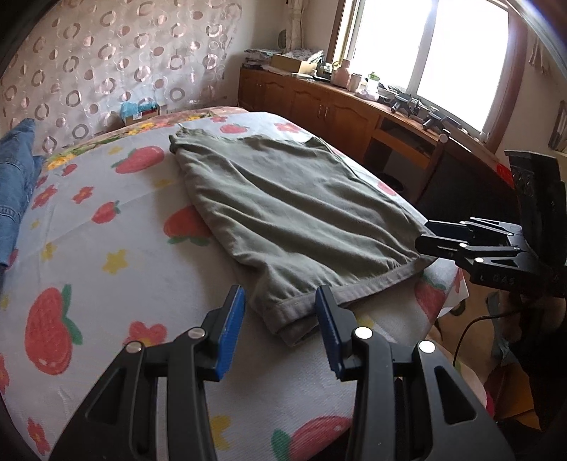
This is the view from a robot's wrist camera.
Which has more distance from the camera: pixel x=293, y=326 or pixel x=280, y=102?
pixel x=280, y=102
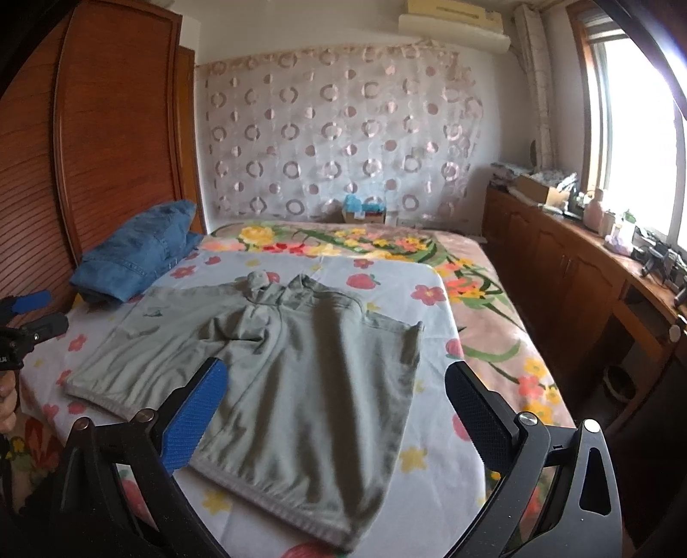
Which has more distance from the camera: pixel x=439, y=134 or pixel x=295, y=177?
pixel x=295, y=177
